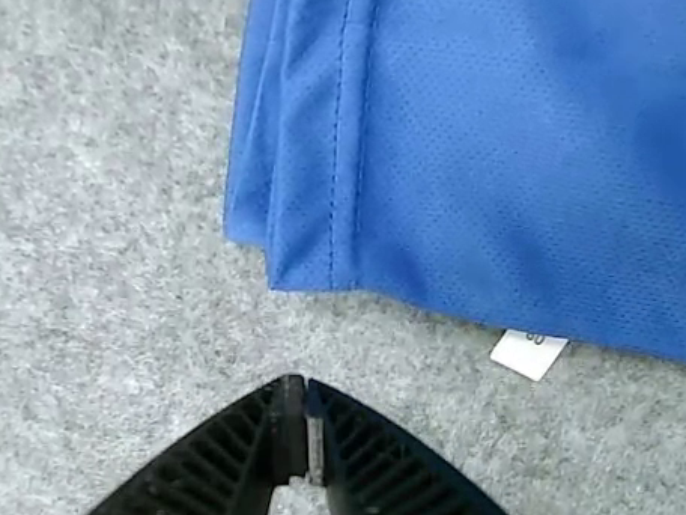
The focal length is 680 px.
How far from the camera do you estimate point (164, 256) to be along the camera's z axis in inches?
6.29

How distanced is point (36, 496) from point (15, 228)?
0.072 metres

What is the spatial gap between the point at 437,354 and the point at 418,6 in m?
0.076

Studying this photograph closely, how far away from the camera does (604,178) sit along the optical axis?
142 millimetres

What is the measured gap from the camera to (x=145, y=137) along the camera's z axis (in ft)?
0.504

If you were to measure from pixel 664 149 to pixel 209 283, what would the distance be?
0.102 meters

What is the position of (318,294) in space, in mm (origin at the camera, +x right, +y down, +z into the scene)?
(-6, 9, 160)

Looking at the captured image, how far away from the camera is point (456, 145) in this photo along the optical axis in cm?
14.2

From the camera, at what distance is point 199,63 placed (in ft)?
0.489

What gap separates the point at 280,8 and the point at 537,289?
7.9cm

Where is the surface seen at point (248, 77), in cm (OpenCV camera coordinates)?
(-2.0, -3.7, 14.4)

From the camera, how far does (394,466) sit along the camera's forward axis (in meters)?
0.102

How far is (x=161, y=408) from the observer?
16.9cm

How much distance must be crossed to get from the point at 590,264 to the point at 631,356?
0.028 metres

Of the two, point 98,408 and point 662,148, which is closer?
point 662,148

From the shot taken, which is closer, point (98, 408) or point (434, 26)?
point (434, 26)

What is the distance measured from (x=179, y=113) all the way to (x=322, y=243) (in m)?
0.044

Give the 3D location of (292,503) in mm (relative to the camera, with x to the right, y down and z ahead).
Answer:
(-13, 63, 173)

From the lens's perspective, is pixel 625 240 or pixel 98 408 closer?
pixel 625 240

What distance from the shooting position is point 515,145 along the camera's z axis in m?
0.141

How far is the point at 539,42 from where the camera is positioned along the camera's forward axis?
0.451 ft
